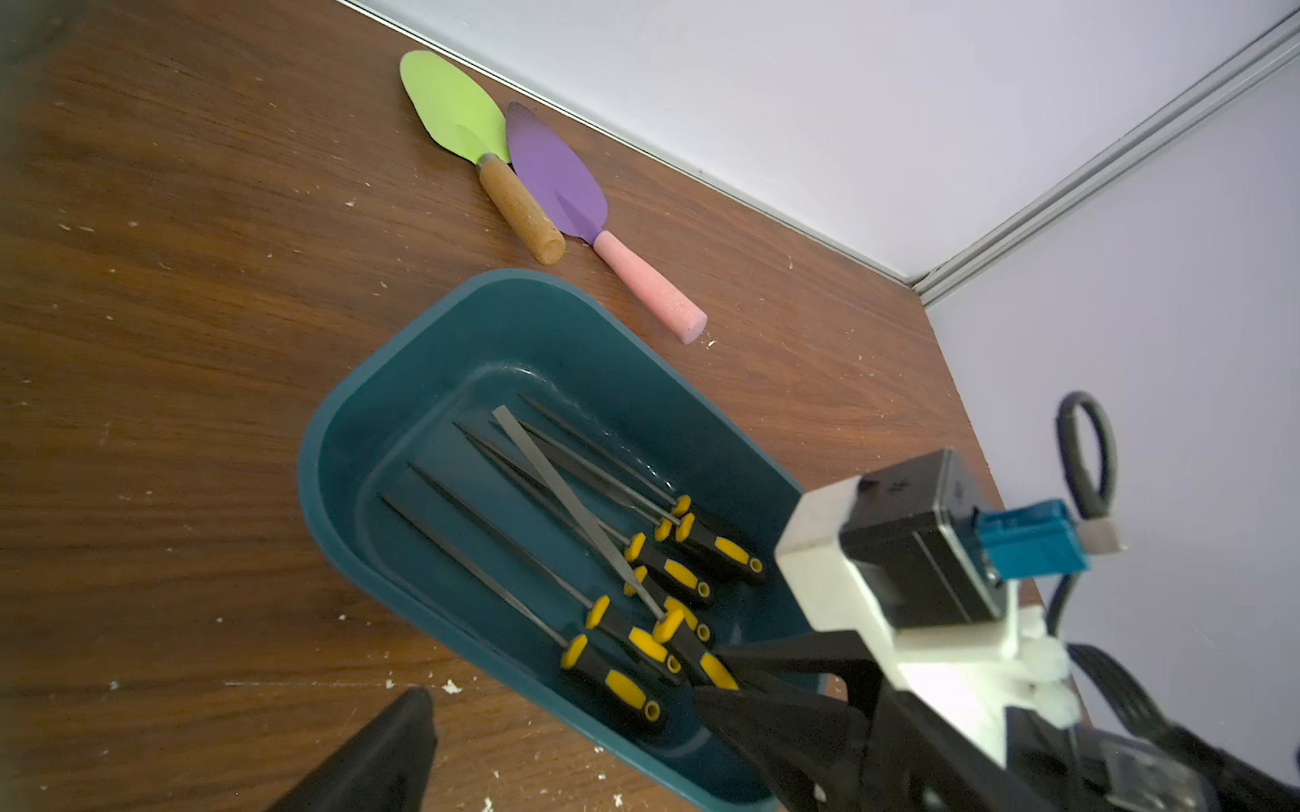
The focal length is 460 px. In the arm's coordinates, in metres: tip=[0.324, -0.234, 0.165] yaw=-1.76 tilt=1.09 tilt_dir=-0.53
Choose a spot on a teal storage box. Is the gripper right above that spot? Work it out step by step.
Teal storage box: pixel (516, 333)
Where the gripper would land: (475, 711)
Gap right in the picture ≈ -0.018 m (measured in the arm's xy plane; from this camera angle, the point appears right of the landing spot)
Gap up in the picture ≈ 0.169 m
Picture right, in the arm's axes = (cos(yaw), sin(yaw)) = (cos(-1.76), sin(-1.76)) = (-0.188, -0.982)
Picture up, in the arm's axes = (-sin(yaw), cos(yaw)) = (0.982, -0.188)
Move = gap right * picture right + gap up * picture up = -0.018 * (-0.188, -0.982) + 0.169 * (0.982, -0.188) = (0.169, -0.014) m
Goal = tip + move = (0.324, -0.234) + (0.169, -0.014) = (0.493, -0.248) m
Distance to move = sqrt(0.169^2 + (-0.014)^2) = 0.170 m
Lined up (within 0.02 m)? 0.170 >= 0.02, so no
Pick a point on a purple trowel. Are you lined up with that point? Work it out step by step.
Purple trowel: pixel (552, 170)
Where the gripper would land: (475, 711)
Gap right in the picture ≈ -0.011 m (measured in the arm's xy plane; from this camera angle, the point appears right of the landing spot)
Gap up in the picture ≈ 0.342 m
Picture right, in the arm's axes = (cos(yaw), sin(yaw)) = (cos(-1.76), sin(-1.76)) = (-0.188, -0.982)
Picture up, in the arm's axes = (-sin(yaw), cos(yaw)) = (0.982, -0.188)
Move = gap right * picture right + gap up * picture up = -0.011 * (-0.188, -0.982) + 0.342 * (0.982, -0.188) = (0.338, -0.053) m
Goal = tip + move = (0.324, -0.234) + (0.338, -0.053) = (0.662, -0.287) m
Distance to move = sqrt(0.338^2 + (-0.053)^2) = 0.342 m
Lined up (within 0.02 m)? 0.342 >= 0.02, so no
